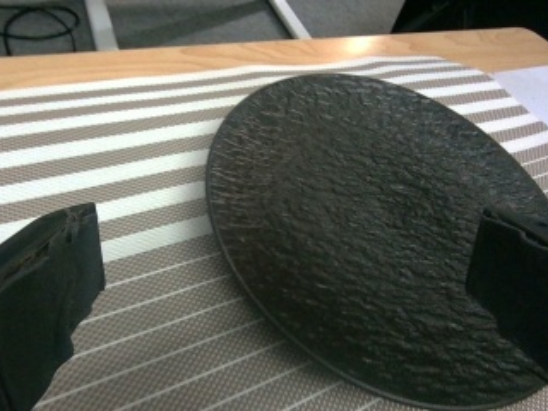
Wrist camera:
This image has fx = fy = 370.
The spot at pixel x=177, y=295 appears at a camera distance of 17cm.
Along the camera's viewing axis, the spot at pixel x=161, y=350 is 15cm out.
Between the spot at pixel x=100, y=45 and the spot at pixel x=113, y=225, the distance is 122cm.
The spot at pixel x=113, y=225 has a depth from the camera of 18cm.
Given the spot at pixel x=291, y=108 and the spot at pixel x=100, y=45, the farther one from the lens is the spot at pixel x=100, y=45.
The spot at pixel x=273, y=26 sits 152cm from the camera.
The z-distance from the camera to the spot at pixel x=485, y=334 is 18cm.
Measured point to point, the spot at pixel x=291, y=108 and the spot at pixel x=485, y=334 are 16cm apart.
